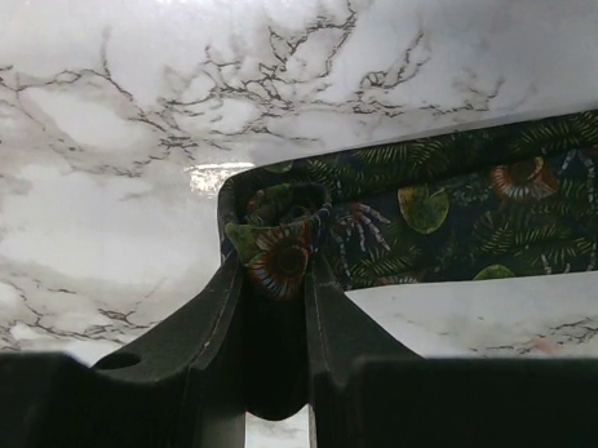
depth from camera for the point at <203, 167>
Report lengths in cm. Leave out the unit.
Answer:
20.0
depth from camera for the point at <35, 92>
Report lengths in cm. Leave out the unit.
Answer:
19.8
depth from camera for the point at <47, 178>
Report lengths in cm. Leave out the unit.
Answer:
21.3
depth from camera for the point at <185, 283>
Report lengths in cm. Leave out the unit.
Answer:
22.3
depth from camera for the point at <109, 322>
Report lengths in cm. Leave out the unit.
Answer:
23.9
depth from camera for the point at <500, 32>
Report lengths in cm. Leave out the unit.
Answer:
16.5
